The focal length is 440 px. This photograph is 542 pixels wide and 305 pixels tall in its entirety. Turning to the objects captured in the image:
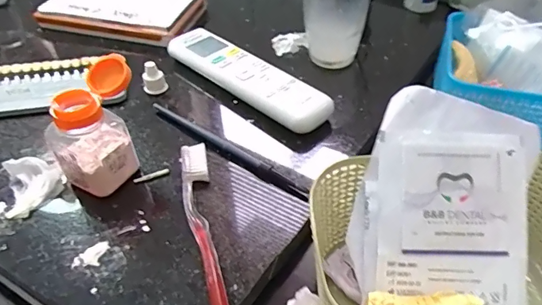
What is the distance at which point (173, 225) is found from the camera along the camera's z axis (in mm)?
307

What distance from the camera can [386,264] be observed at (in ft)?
0.819

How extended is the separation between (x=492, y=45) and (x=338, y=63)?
0.148 m

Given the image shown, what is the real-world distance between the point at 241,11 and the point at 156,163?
0.815ft

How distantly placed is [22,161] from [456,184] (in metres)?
0.309

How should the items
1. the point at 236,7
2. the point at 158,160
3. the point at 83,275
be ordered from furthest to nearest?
the point at 236,7
the point at 158,160
the point at 83,275

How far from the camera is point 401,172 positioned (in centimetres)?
25.6

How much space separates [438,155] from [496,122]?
4.3 centimetres

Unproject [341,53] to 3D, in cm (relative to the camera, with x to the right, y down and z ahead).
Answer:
(7.1, -9.7, 43.2)

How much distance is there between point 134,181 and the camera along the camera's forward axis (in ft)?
1.111

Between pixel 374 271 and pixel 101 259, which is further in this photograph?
pixel 101 259

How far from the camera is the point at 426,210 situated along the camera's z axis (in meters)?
0.249

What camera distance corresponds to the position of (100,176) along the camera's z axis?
321 millimetres

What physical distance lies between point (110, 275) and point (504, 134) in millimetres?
260

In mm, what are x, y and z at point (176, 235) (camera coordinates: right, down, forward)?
(-63, 57, 302)

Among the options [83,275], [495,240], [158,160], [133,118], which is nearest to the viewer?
[495,240]

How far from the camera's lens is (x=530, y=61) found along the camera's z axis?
0.379 meters

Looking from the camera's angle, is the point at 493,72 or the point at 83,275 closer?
the point at 83,275

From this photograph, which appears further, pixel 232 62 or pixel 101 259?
pixel 232 62

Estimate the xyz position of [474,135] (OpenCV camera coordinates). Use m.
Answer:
(0.125, -0.010, 0.257)

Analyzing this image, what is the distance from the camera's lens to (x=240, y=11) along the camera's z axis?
1.725 feet

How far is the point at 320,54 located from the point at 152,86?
0.164 metres

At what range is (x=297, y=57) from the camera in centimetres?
46.2
